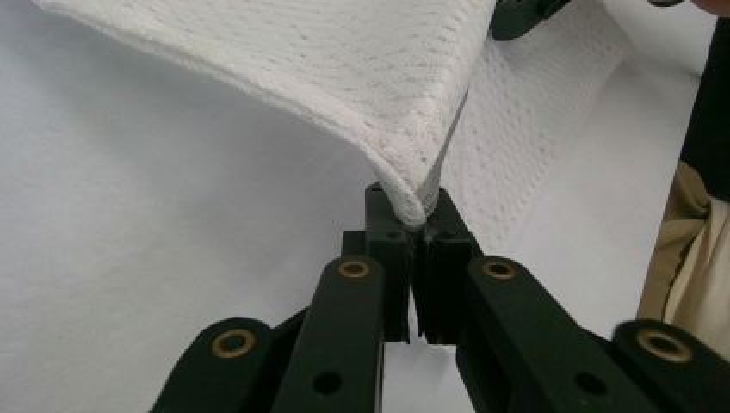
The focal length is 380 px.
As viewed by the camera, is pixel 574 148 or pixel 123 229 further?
pixel 574 148

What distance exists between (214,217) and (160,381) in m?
0.048

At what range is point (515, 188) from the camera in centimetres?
17.8

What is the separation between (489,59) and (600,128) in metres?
0.087

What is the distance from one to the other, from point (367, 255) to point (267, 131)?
73 mm

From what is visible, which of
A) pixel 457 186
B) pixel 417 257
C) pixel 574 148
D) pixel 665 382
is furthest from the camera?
pixel 574 148

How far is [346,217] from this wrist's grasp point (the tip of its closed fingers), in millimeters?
30

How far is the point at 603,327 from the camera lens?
17.9 cm

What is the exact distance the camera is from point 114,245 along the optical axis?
0.106m

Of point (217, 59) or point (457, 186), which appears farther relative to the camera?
point (457, 186)

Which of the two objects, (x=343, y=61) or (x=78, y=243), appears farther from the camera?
(x=343, y=61)

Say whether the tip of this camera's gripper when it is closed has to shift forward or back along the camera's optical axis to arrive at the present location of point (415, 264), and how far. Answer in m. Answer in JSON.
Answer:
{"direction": "back", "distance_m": 0.023}

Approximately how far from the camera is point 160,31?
107mm

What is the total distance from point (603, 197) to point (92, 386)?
0.237m

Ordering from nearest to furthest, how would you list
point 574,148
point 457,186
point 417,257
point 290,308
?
point 417,257 < point 290,308 < point 457,186 < point 574,148

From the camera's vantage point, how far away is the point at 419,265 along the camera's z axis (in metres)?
0.087

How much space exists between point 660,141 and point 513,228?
0.523 feet

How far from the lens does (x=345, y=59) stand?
0.137m

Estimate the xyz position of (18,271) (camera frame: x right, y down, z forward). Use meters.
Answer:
(-0.090, 0.017, 0.096)

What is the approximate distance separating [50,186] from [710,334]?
0.312 m

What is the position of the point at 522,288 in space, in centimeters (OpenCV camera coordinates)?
(2.9, 1.5, 6.9)

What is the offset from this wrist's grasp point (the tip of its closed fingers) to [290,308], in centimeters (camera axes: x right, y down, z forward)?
(-3.4, 3.1, 0.9)

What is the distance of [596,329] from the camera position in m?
0.176

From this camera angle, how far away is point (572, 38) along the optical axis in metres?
0.232

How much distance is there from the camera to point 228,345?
0.059m

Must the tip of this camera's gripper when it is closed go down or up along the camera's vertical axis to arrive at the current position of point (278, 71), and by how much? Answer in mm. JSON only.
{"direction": "up", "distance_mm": 47}

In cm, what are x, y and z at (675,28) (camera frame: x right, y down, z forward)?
(25.2, -14.5, 30.1)
